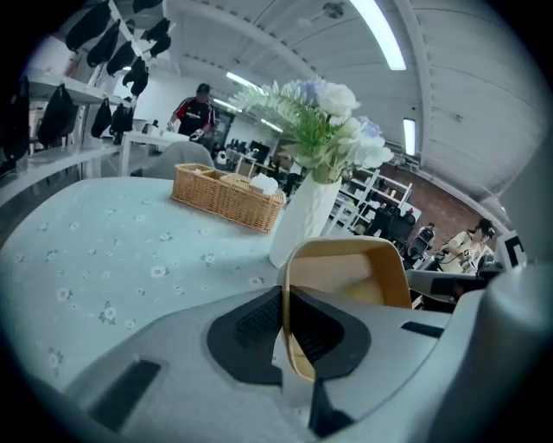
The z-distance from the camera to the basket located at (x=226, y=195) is 30.4 cm.
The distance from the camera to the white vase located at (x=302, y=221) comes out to 20.7 cm.
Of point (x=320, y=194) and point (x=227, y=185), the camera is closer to point (x=320, y=194).
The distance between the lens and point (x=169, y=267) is 15.1 cm.
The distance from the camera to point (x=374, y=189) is 305.2 cm.
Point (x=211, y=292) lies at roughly 15.4 cm from the camera.
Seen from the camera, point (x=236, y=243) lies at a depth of 26.4 cm.
